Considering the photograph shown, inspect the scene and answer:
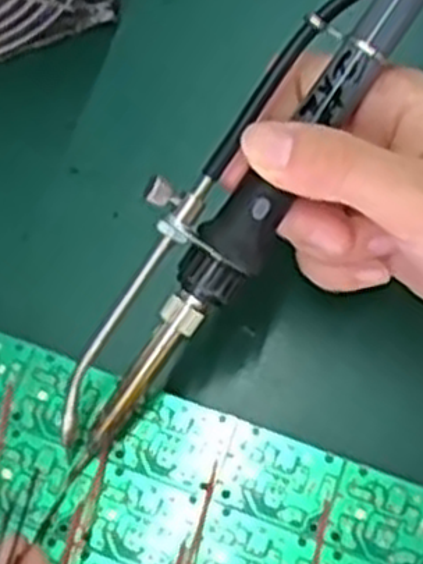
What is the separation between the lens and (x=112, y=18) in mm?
378

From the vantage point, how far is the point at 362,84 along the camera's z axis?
28.5 cm

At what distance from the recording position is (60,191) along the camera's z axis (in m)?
0.361

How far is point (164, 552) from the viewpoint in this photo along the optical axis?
0.995ft

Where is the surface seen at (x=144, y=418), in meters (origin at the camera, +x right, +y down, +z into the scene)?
(-0.021, 0.042, 0.317)

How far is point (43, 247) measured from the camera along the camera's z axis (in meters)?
0.355

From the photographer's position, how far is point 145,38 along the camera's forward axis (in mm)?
378

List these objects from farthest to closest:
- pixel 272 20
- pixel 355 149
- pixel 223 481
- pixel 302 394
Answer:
pixel 272 20, pixel 302 394, pixel 223 481, pixel 355 149

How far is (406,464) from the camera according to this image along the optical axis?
336 mm

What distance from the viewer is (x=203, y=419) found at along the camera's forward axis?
31.6cm

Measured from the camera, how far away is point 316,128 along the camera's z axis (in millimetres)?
280

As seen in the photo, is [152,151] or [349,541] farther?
[152,151]

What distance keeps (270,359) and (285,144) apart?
8.9 cm

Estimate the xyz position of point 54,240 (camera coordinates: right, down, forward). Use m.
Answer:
(-0.055, -0.015, 0.357)

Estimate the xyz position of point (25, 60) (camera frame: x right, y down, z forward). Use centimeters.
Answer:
(-7.1, -8.5, 37.9)

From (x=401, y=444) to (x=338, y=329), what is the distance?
43 mm

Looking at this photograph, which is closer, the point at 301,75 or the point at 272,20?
the point at 301,75

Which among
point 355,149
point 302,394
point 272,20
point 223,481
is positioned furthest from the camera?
point 272,20

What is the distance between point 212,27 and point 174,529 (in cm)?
18.7

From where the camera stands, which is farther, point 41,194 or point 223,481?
point 41,194

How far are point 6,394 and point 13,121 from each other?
0.107 m

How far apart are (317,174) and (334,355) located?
0.083m

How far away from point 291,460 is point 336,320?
0.172ft
